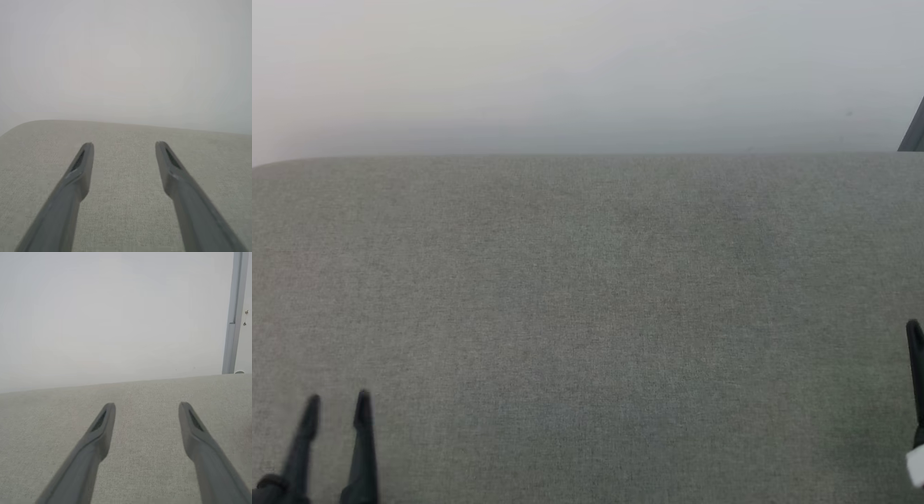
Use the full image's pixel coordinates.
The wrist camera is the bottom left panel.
Tell which is farther away: the post @ [235, 315] or the surface at [15, 334].
the surface at [15, 334]

Tell which is farther away: the surface at [74, 468] or the surface at [237, 321].
the surface at [237, 321]

Tell which is farther away: the surface at [89, 383] or the surface at [130, 427].
the surface at [89, 383]

Tell which is farther away: the surface at [185, 353] or the surface at [167, 264].
the surface at [185, 353]

The post @ [235, 315] to the surface at [15, 334], how far?
76.1 cm

